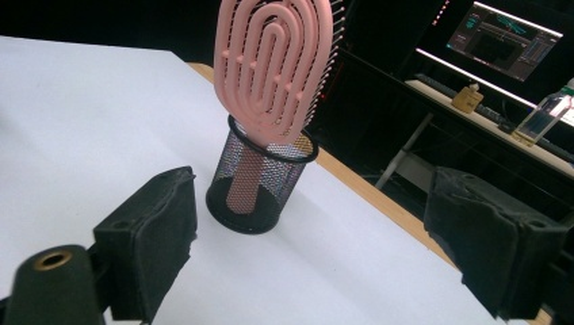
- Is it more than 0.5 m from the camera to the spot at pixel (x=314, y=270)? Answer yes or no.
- no
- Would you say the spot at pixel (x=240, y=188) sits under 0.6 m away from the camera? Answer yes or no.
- yes
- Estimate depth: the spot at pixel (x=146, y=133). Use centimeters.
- 36.0 cm or so.
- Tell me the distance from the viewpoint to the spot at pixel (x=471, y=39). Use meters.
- The spot at pixel (x=471, y=39) sits about 1.339 m away.
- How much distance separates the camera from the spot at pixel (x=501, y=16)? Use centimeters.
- It's about 126.3 cm away.
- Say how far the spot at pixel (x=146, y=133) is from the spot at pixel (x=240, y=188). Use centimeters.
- That's roughly 16.8 cm.
